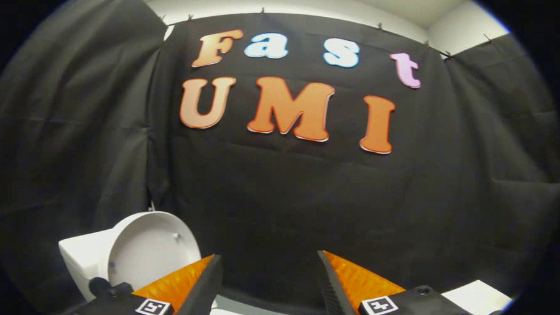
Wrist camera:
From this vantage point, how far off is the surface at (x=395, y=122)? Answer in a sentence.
The distance from the camera to the surface at (x=395, y=122) is 37.3 inches.
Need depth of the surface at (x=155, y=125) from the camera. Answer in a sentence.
The distance from the camera to the surface at (x=155, y=125) is 45.1 inches.
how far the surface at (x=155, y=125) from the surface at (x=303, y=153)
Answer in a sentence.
The 3D distance between the surface at (x=155, y=125) and the surface at (x=303, y=153) comes to 39.1 inches.
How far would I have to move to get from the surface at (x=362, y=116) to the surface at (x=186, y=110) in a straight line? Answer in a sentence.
The Euclidean distance from the surface at (x=362, y=116) to the surface at (x=186, y=110) measures 40.8 inches.
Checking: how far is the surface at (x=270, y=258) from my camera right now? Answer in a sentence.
Relative to the camera, the surface at (x=270, y=258) sits at a depth of 40.1 inches.
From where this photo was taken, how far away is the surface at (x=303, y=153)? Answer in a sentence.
In this image, the depth of the surface at (x=303, y=153) is roughly 39.9 inches.
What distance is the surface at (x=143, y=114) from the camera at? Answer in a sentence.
From the lens, the surface at (x=143, y=114) is about 42.5 inches away.
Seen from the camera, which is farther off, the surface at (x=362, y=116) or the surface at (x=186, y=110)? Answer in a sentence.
For the surface at (x=362, y=116) versus the surface at (x=186, y=110), the deeper object is the surface at (x=186, y=110).
